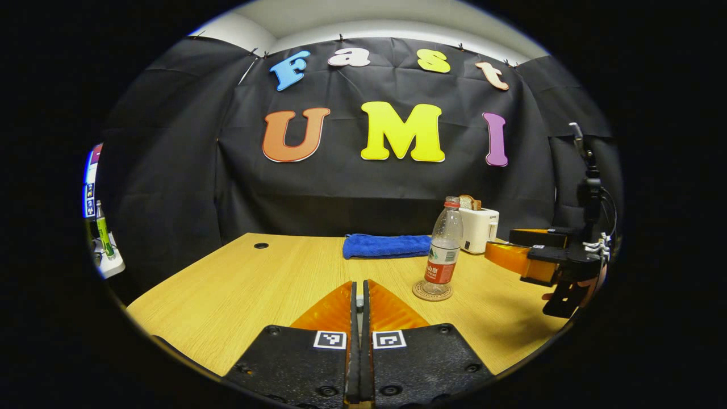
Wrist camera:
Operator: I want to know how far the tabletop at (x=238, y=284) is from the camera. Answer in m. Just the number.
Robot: 0.290
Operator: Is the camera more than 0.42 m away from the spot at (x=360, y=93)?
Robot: yes
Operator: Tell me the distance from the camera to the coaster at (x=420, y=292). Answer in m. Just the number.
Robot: 0.315
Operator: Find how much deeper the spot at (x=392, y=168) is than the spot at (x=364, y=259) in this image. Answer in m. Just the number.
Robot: 0.178
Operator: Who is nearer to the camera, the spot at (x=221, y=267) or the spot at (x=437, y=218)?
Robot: spot at (x=221, y=267)
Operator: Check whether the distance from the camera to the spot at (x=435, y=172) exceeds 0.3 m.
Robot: yes
